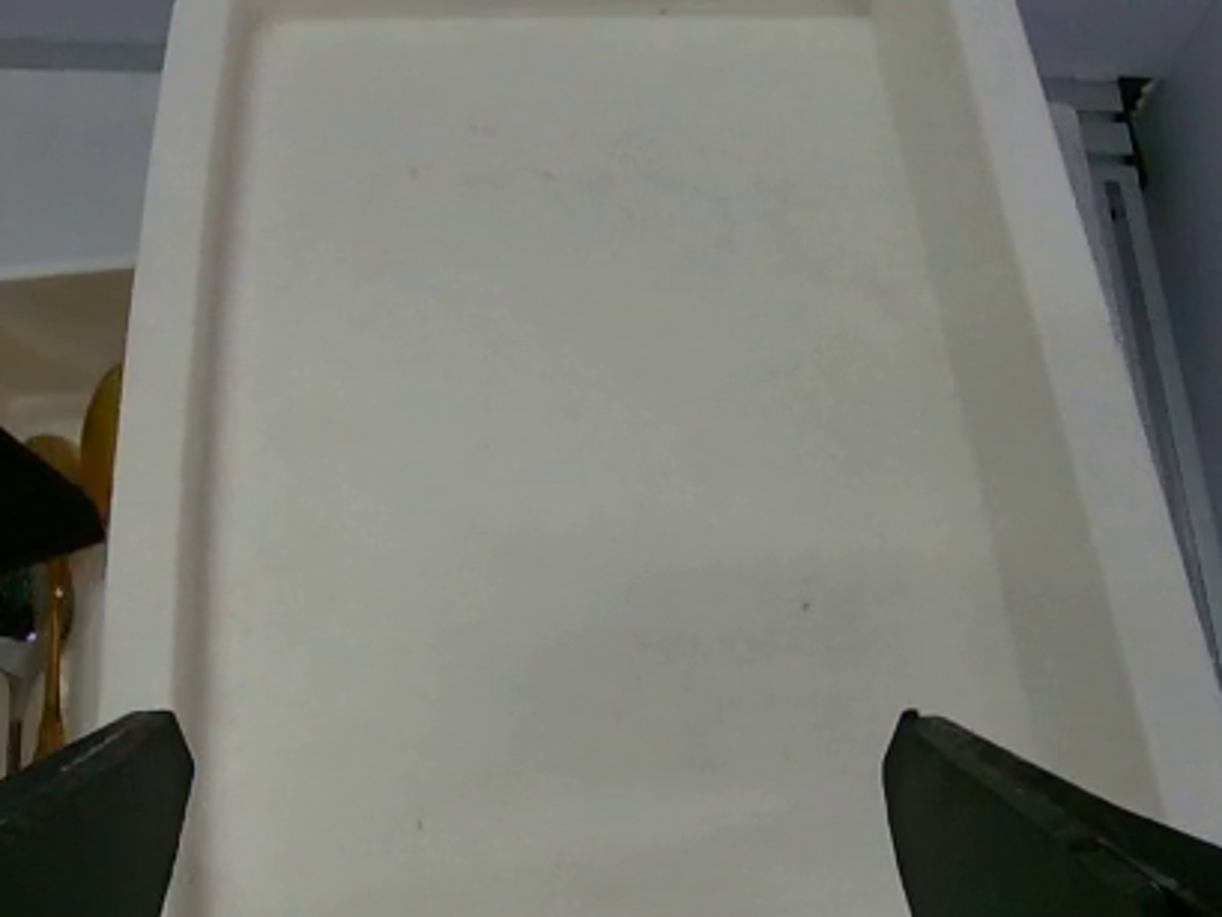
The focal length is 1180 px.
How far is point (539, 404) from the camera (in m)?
0.255
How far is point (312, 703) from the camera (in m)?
0.229
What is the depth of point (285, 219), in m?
0.274
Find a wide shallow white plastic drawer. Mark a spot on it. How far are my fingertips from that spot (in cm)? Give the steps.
Where the fingertips would meet: at (527, 739), depth ≈ 14.9 cm
Wide shallow white plastic drawer: at (634, 413), depth ≈ 25.4 cm
Ahead = object depth - fingertip depth = 25.4 - 14.9 = 10.5 cm
Right of the fingertips ≈ 2.3 cm
Down from the fingertips ≈ -5.5 cm
Total distance = sqrt(ahead^2 + right^2 + down^2) = sqrt(10.5^2 + 2.3^2 + (-5.5)^2) = 12.1 cm
